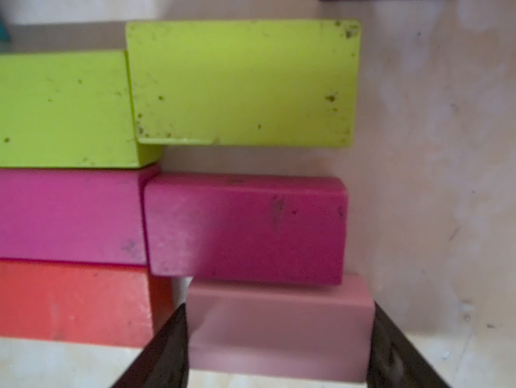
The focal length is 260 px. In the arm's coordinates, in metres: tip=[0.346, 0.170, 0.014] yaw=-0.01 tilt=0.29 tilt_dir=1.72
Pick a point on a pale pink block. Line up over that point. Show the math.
Pale pink block: pixel (297, 332)
Where the gripper would land: (270, 322)
Error right in the picture ≈ 0.009 m
Error up in the picture ≈ 0.008 m (measured parallel to the ground, though from here the point appears below the landing spot)
Picture right, in the arm's axes = (cos(yaw), sin(yaw)) = (cos(-0.01), sin(-0.01)) = (1.000, -0.010)
Picture up, in the arm's axes = (-sin(yaw), cos(yaw)) = (0.010, 1.000)
Move = error right × picture right + error up × picture up = 0.009 × (1.000, -0.010) + 0.008 × (0.010, 1.000) = (0.009, 0.008) m
New position = tip + move = (0.346, 0.170) + (0.009, 0.008) = (0.355, 0.178) m
Length of the move = √(0.009² + 0.008²) = 0.012 m
Lined up before the move (within 0.02 m)? 0.012 < 0.02, so yes
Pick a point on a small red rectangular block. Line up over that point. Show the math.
Small red rectangular block: pixel (53, 301)
Where the gripper would land: (270, 322)
Error right in the picture ≈ -0.073 m
Error up in the picture ≈ 0.011 m
Picture right, in the arm's axes = (cos(yaw), sin(yaw)) = (cos(-0.01), sin(-0.01)) = (1.000, -0.010)
Picture up, in the arm's axes = (-sin(yaw), cos(yaw)) = (0.010, 1.000)
Move = error right × picture right + error up × picture up = -0.073 × (1.000, -0.010) + 0.011 × (0.010, 1.000) = (-0.073, 0.012) m
New position = tip + move = (0.346, 0.170) + (-0.073, 0.012) = (0.273, 0.182) m
Length of the move = √((-0.073)² + 0.012²) = 0.074 m
Lined up before the move (within 0.02 m)? 0.074 ≥ 0.02, so no
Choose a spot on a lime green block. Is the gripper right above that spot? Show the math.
Lime green block: pixel (233, 82)
Where the gripper would land: (270, 322)
Error right in the picture ≈ -0.011 m
Error up in the picture ≈ 0.077 m
Picture right, in the arm's axes = (cos(yaw), sin(yaw)) = (cos(-0.01), sin(-0.01)) = (1.000, -0.010)
Picture up, in the arm's axes = (-sin(yaw), cos(yaw)) = (0.010, 1.000)
Move = error right × picture right + error up × picture up = -0.011 × (1.000, -0.010) + 0.077 × (0.010, 1.000) = (-0.010, 0.077) m
New position = tip + move = (0.346, 0.170) + (-0.010, 0.077) = (0.336, 0.247) m
Length of the move = √((-0.010)² + 0.077²) = 0.078 m
Lined up (within 0.02 m)? 0.078 ≥ 0.02, so no
